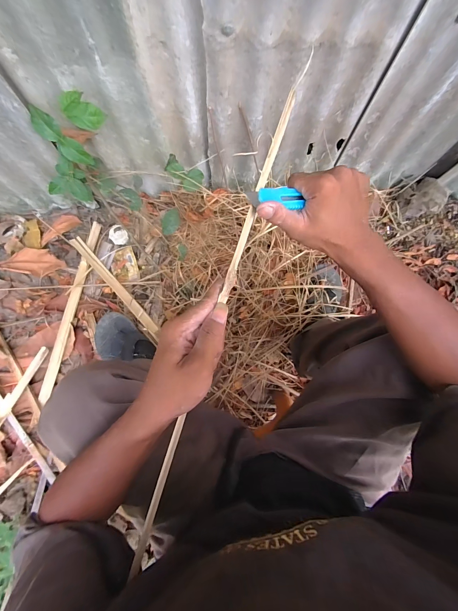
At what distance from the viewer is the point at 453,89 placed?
574mm

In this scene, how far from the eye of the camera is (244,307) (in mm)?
760

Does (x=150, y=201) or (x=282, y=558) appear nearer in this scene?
(x=282, y=558)

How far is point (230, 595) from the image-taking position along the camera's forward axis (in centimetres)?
22.0

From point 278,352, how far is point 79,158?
67.4 centimetres

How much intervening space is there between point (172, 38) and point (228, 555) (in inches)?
28.84

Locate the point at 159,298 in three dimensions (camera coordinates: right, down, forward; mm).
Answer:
(-207, -21, 822)

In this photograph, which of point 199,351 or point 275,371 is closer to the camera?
point 199,351

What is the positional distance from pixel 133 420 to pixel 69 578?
150 millimetres

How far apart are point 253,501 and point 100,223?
2.665 ft

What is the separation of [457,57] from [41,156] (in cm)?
87.2

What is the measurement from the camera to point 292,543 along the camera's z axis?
26.1 cm

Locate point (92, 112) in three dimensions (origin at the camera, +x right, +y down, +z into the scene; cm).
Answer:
(-25.4, -35.9, 51.2)

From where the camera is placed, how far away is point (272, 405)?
2.493 ft

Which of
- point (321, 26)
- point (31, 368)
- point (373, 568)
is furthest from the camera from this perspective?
point (31, 368)

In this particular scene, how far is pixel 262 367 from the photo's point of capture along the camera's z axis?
2.456 ft

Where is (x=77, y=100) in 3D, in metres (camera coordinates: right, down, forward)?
(-0.273, -0.370, 0.495)

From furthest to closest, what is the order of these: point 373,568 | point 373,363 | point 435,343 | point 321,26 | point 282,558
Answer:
point 321,26
point 373,363
point 435,343
point 282,558
point 373,568

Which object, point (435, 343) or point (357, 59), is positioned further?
point (357, 59)

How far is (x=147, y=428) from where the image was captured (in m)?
0.24

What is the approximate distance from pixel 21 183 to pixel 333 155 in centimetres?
82.6

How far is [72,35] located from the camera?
467 mm

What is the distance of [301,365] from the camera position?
675mm
